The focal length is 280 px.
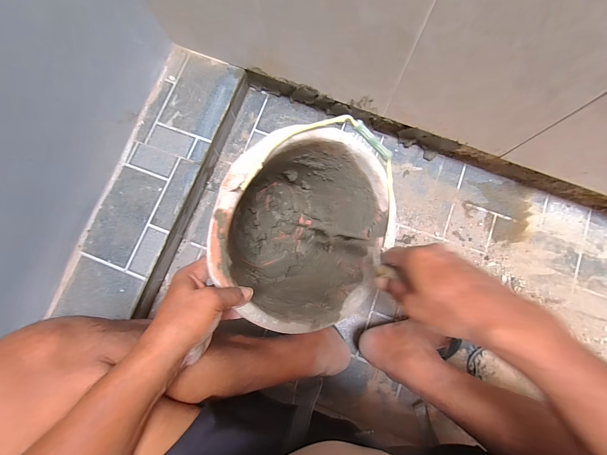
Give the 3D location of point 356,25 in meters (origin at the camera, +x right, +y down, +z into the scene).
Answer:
(0.078, -0.301, 0.419)

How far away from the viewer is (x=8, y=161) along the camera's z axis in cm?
36.1

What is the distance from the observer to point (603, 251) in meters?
0.630

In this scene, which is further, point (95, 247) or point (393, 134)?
point (393, 134)

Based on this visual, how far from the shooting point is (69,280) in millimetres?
571

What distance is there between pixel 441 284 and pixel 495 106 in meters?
0.375

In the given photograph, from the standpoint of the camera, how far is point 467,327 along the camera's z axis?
0.245m

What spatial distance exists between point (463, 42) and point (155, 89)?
1.997 feet

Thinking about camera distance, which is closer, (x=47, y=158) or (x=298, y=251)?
(x=47, y=158)

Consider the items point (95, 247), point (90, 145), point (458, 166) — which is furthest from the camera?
point (458, 166)

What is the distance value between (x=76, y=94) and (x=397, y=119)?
0.580 meters

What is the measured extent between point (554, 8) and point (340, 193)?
344mm

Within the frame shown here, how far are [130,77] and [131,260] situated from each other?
0.376 m

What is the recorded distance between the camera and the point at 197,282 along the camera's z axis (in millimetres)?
332

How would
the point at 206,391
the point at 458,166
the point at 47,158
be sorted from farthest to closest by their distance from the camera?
the point at 458,166 > the point at 47,158 > the point at 206,391

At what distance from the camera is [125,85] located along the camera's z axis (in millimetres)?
575

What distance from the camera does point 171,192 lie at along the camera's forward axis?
593 mm

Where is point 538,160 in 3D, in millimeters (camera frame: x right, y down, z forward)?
(463, -133, 556)

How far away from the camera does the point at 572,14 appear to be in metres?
0.302

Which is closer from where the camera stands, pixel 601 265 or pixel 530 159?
pixel 530 159

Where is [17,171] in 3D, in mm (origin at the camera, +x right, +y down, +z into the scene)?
(-385, -76, 379)

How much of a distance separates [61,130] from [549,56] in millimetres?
695

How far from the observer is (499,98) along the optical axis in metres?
0.447
